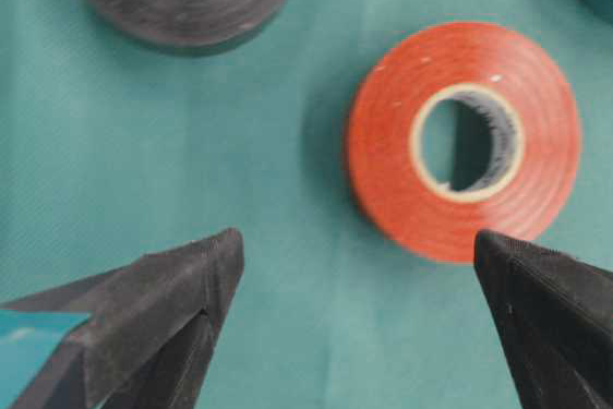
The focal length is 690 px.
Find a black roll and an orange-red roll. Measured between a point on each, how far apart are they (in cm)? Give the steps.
Black roll: pixel (221, 4), depth ≈ 20.0 cm
Orange-red roll: pixel (483, 64), depth ≈ 21.4 cm
Difference across the image ≈ 8.0 cm
Depth difference = 21.4 − 20.0 = 1.4 cm
Straight-line distance = √(difference across the image² + depth difference²) = √(8.0² + 1.4²) = 8.1 cm
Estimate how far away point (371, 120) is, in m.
0.21
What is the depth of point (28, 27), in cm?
20.7
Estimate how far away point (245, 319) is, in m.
0.22
